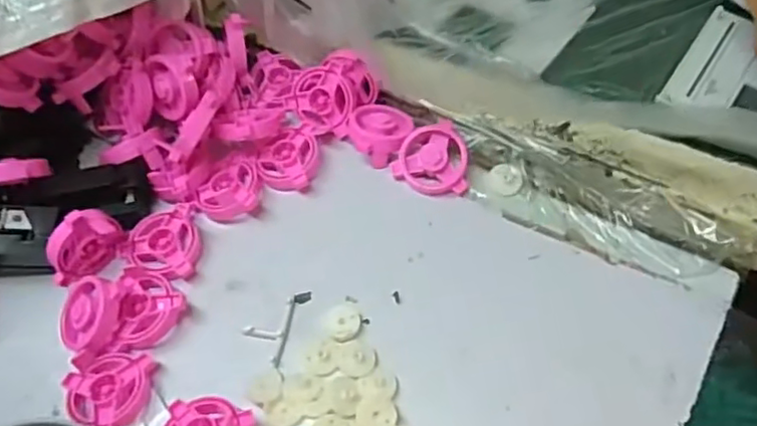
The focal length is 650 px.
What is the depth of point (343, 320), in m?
0.416
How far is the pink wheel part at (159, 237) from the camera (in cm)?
45.5
